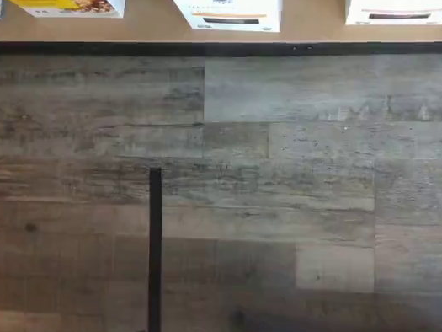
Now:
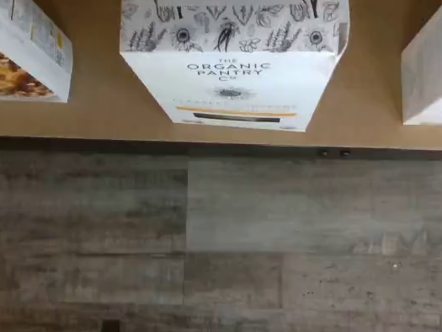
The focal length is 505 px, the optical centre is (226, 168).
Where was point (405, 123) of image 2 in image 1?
[346, 24]
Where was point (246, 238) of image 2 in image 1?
[244, 112]
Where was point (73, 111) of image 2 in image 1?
[127, 24]
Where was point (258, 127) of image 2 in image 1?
[248, 29]
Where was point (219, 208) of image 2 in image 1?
[226, 93]
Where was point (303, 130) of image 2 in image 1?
[277, 30]
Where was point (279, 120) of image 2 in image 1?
[258, 21]
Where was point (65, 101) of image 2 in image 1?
[121, 17]
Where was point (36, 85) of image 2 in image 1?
[104, 3]
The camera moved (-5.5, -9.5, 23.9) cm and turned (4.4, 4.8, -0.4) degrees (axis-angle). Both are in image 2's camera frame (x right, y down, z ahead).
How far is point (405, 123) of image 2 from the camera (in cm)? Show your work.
Match in image 1: (346, 24)
Lens distortion: small
Corrected for the turn = (346, 24) rotated by (-4.4, -4.8, 0.4) degrees = (301, 68)
Parallax in x = 301 - 405 = -104 px
Pixels from centre = 301 - 226 = 75 px
Depth = (focal length · move right - pixels from centre · move ahead) / parallax = (505 · (-5.5) - 75 · 23.9) / (-104) = (-2777.5 - 1792.5) / (-104) = -4570 / (-104) = 43.9 cm
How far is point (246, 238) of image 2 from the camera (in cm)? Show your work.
Match in image 1: (244, 112)
Lens distortion: small
Corrected for the turn = (244, 112) rotated by (-4.4, -4.8, 0.4) degrees = (202, 151)
Parallax in y = 151 - 238 = -87 px
Pixels from centre = 151 - 168 = -17 px
Depth = (focal length · move down - pixels from centre · move ahead) / parallax = (505 · (-9.5) - (-17) · 23.9) / (-87) = (-4797.5 - (-406.3)) / (-87) = -4391.2 / (-87) = 50.5 cm
